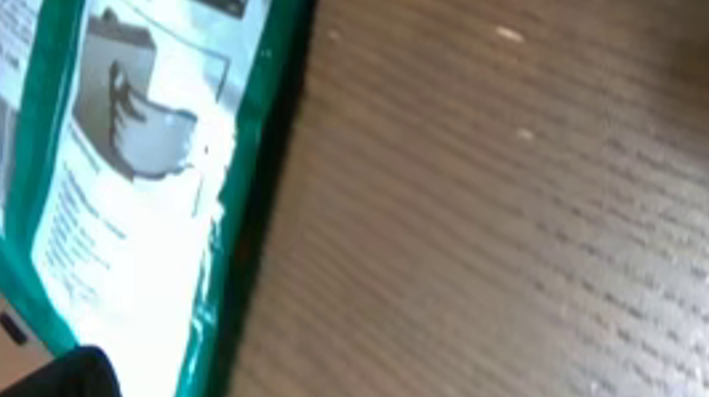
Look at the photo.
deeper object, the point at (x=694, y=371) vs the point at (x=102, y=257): point at (x=102, y=257)
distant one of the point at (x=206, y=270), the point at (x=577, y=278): point at (x=206, y=270)
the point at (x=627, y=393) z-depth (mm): 145
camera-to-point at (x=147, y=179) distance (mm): 205
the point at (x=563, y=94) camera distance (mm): 144
